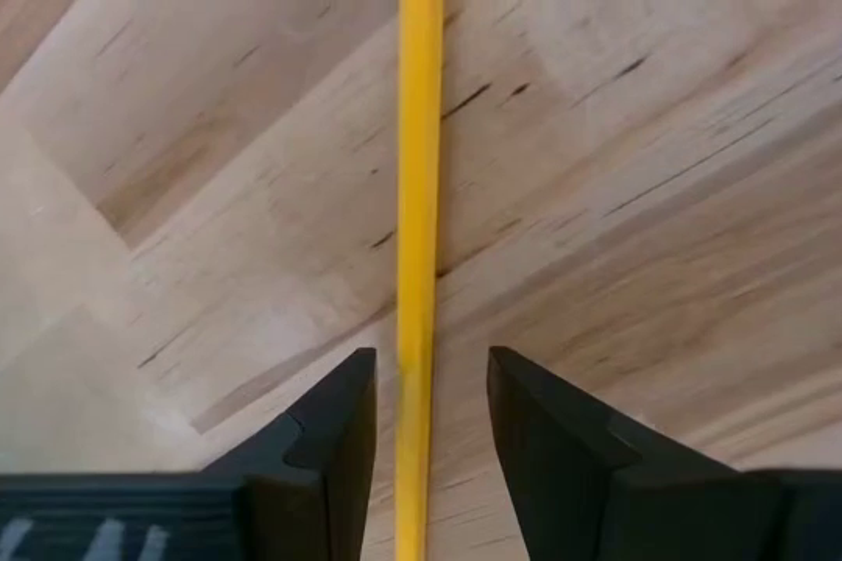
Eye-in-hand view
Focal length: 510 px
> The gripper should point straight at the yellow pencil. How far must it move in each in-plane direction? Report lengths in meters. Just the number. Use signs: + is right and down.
-0.005, -0.059
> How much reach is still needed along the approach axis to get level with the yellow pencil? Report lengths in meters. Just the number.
0.005
